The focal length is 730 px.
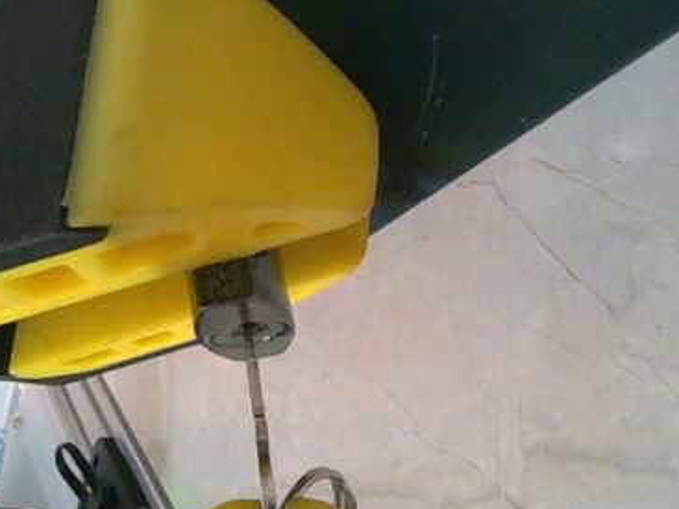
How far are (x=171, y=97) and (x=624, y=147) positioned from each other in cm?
17.3

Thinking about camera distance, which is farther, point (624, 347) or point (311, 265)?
point (624, 347)

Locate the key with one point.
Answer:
[261, 422]

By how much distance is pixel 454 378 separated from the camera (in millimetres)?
251

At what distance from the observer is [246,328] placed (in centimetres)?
9.8

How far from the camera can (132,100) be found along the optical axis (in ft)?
0.220

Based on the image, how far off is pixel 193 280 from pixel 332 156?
0.084ft

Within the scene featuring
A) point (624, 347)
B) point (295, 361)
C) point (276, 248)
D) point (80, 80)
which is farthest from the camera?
point (295, 361)

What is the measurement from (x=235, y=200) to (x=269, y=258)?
2.0 centimetres

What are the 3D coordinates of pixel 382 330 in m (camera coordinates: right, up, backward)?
(0.016, -0.029, -0.282)

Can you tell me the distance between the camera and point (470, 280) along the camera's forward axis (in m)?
0.251

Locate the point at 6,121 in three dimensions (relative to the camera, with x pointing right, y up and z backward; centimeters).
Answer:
(-3.1, 1.3, -6.6)

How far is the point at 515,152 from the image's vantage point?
242 millimetres

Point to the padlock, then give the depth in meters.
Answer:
(243,306), 0.092 meters

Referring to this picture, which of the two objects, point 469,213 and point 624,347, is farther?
point 469,213

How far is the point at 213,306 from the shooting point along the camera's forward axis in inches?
3.62

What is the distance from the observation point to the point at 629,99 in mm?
213

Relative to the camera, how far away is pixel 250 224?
0.079 m

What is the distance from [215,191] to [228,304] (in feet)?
0.078
